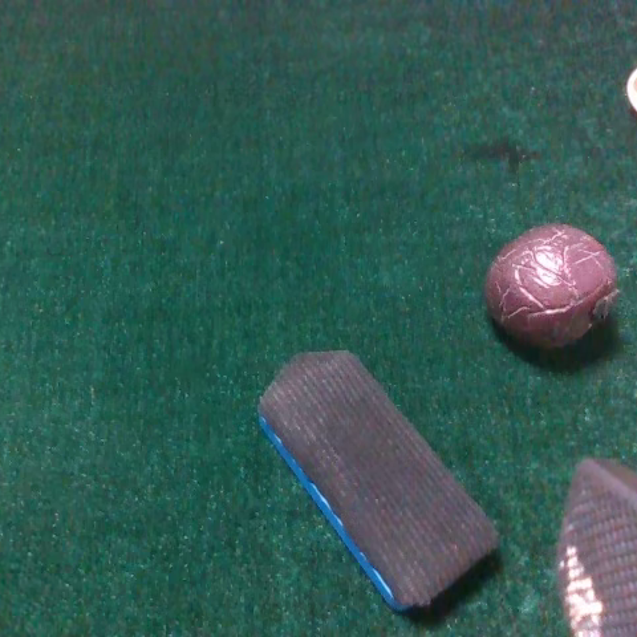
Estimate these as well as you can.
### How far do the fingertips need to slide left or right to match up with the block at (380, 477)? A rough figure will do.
Relative to the jaws, the side-to-side position of the block at (380, 477) is 2 inches right.

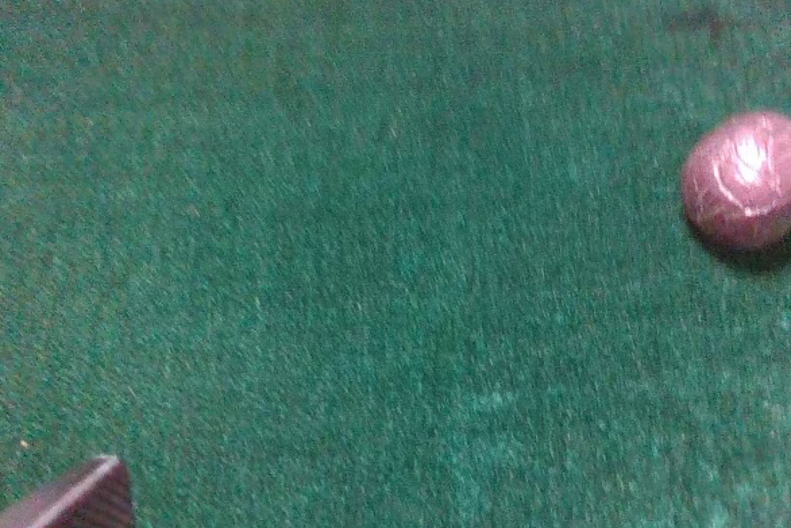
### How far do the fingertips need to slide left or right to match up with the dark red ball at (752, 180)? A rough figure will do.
Relative to the jaws, the side-to-side position of the dark red ball at (752, 180) is 5 inches right.

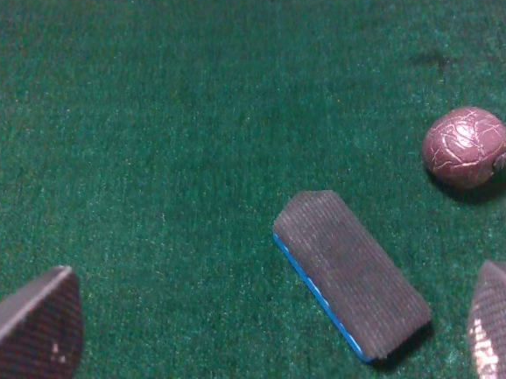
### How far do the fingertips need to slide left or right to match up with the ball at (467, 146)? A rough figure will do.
Relative to the jaws, the side-to-side position of the ball at (467, 146) is 6 inches right.

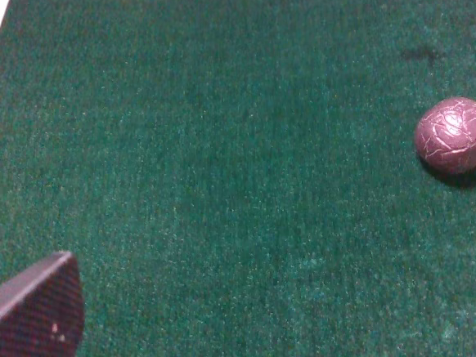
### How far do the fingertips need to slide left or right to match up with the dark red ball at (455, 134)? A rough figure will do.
Relative to the jaws, the side-to-side position of the dark red ball at (455, 134) is 6 inches right.

